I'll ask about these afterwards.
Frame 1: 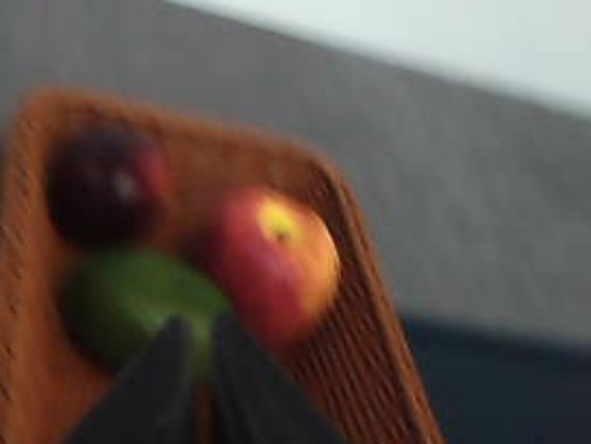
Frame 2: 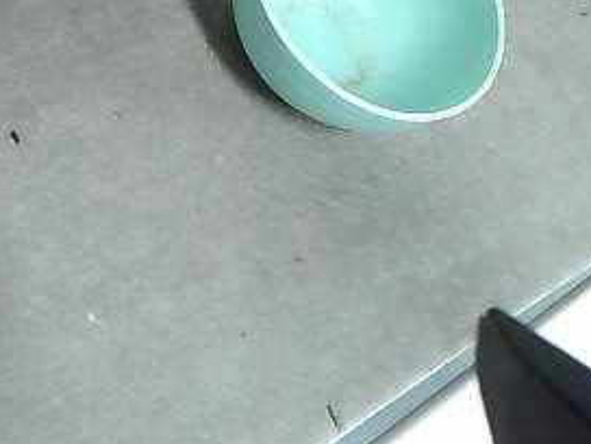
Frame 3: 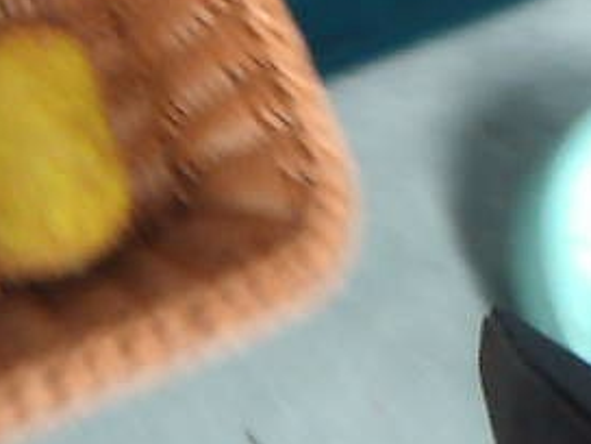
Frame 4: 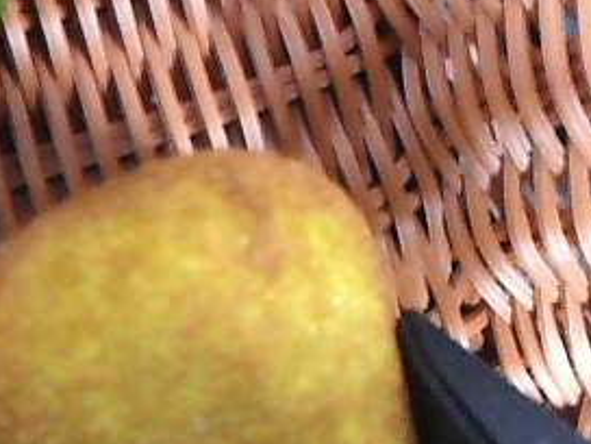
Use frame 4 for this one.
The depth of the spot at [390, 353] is 104 mm.
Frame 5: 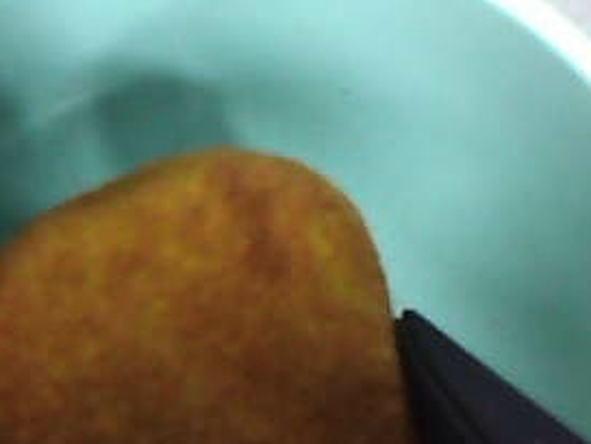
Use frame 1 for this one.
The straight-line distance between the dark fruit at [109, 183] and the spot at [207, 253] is 60 mm.
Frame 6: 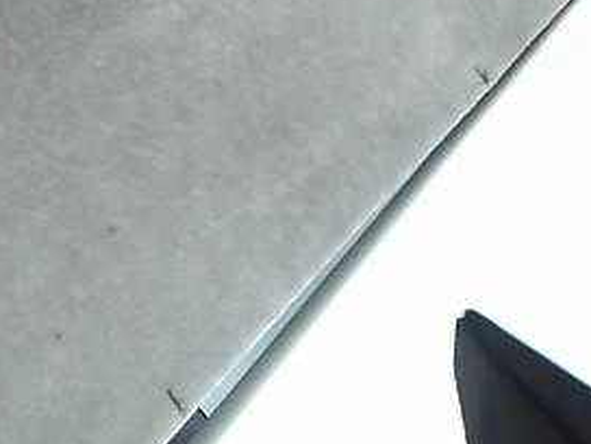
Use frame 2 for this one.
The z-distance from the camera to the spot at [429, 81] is 431 mm.
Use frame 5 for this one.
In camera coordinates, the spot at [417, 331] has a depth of 117 mm.
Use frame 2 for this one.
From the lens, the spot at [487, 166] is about 472 mm away.
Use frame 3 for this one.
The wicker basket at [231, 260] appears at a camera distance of 278 mm.
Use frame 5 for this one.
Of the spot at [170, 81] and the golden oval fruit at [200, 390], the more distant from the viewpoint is the spot at [170, 81].
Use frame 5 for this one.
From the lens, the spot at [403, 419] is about 100 mm away.
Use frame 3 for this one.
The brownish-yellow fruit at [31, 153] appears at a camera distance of 267 mm.
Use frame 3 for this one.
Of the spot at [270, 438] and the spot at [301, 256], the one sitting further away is the spot at [270, 438].
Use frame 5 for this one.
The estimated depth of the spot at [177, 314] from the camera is 95 mm.
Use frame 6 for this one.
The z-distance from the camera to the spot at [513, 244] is 446 mm.
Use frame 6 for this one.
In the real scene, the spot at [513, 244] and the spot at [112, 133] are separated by 193 mm, point to point.
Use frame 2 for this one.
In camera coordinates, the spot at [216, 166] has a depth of 400 mm.
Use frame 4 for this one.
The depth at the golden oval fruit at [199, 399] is 94 mm.
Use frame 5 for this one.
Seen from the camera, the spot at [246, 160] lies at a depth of 105 mm.
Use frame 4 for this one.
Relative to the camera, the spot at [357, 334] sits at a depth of 99 mm.
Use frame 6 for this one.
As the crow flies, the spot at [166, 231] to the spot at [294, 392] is 74 mm.
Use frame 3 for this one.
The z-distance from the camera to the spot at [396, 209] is 359 mm.
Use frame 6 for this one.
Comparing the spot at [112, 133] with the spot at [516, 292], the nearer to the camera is the spot at [112, 133].
